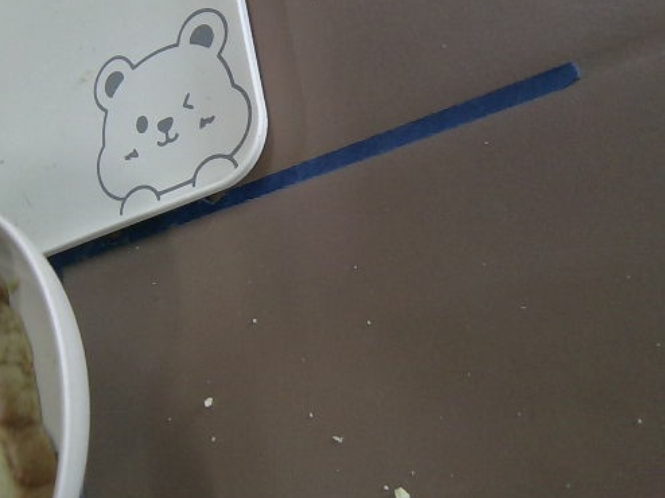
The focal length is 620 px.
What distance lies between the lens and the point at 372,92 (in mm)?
305

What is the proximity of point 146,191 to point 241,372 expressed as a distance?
0.123 m

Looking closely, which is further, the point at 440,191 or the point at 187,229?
the point at 187,229

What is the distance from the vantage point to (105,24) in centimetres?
39.5

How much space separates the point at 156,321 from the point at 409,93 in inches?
7.49

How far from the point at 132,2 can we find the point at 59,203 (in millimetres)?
136

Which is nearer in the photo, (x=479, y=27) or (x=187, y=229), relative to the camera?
(x=479, y=27)

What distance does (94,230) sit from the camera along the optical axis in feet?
1.215

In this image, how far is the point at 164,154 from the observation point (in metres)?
0.362

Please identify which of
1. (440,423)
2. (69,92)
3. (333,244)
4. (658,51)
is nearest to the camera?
(658,51)

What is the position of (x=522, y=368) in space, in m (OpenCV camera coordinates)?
(0.080, 0.050, 0.263)

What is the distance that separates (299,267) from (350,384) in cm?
6.4

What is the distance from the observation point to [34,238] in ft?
1.342

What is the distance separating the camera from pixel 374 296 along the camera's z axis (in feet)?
0.972

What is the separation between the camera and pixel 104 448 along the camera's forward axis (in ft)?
1.208

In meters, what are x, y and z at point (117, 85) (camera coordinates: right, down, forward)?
(-0.134, -0.102, 0.385)

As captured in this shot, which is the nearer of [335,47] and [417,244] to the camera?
[417,244]

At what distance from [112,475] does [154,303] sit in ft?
0.342

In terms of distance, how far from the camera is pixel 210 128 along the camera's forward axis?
347 millimetres

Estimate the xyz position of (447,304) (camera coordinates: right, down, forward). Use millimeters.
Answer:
(51, 25, 280)

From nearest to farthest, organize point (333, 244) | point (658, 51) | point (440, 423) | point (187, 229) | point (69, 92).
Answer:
1. point (658, 51)
2. point (440, 423)
3. point (333, 244)
4. point (187, 229)
5. point (69, 92)

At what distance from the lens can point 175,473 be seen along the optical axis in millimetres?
343

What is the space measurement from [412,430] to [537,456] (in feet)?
0.178
